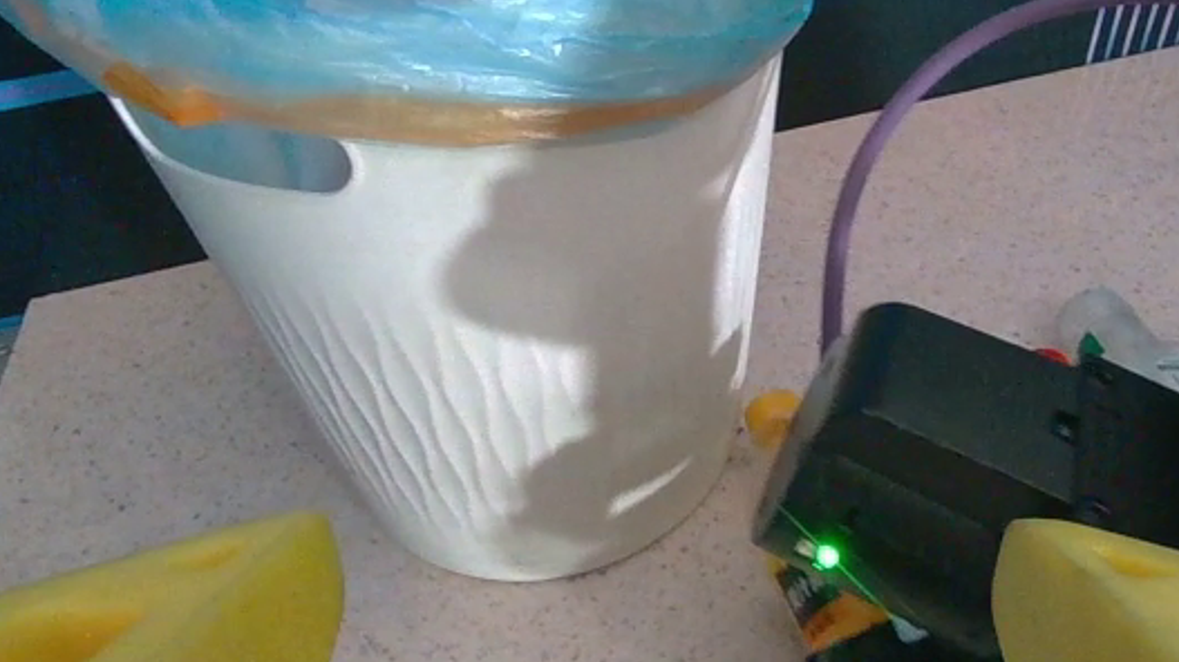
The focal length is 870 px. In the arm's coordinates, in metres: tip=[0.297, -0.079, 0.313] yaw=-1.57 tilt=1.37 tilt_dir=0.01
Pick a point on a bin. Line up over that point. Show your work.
Bin: pixel (517, 381)
Spot straight below the gripper: below the image
Gap right in the image ~ -0.057 m
Gap up in the image ~ 0.160 m
Image right, in the arm's axes = (cos(yaw), sin(yaw)) = (cos(-1.57), sin(-1.57)) = (0.001, -1.000)
Image up, in the arm's axes = (-sin(yaw), cos(yaw)) = (1.000, 0.001)
Move = gap right * image right + gap up * image up = -0.057 * (0.001, -1.000) + 0.160 * (1.000, 0.001) = (0.160, 0.057) m
New position = tip + move = (0.297, -0.079) + (0.160, 0.057) = (0.457, -0.022) m
Length of the move = sqrt(0.160**2 + 0.057**2) = 0.170 m
Lined up before moving (within 0.02 m)? 0.170 >= 0.02, so no
